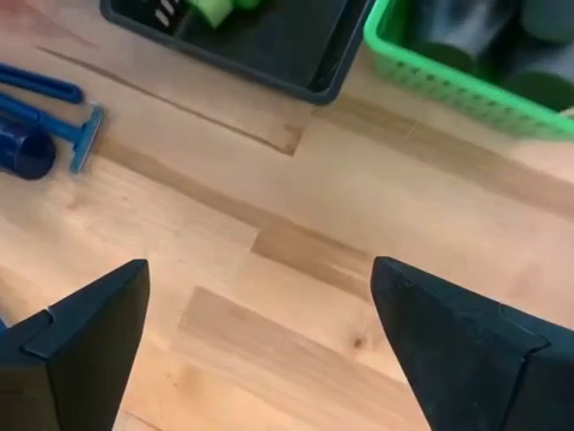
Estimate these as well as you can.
[request] If you ran np.flipud on the photo, which side would the green basket at [493, 105] appear on, right or left?
[reply] Right.
[request] Which side of centre, left or right, is the only one the blue razor at [81, 135] is absent from?
[reply] Right.
[request] Would the blue razor at [81, 135] appear on the left or right if this photo were shown unmirrored?
[reply] Left.
